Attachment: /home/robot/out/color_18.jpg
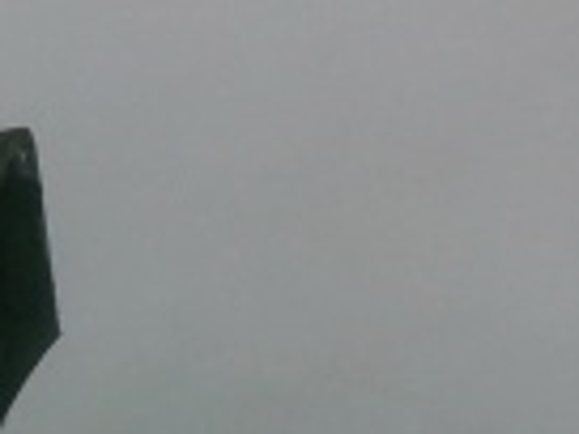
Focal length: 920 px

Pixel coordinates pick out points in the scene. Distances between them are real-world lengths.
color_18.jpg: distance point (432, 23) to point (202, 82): 86 mm
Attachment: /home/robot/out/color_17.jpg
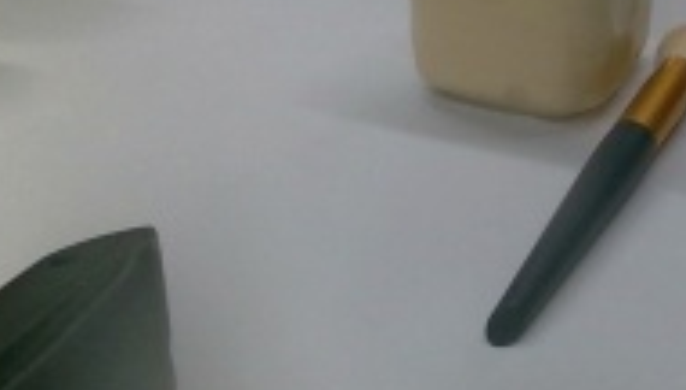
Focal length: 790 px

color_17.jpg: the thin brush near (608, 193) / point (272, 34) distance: 208 mm
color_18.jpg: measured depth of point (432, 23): 314 mm
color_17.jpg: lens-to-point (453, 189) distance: 262 mm
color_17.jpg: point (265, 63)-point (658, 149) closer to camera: point (658, 149)
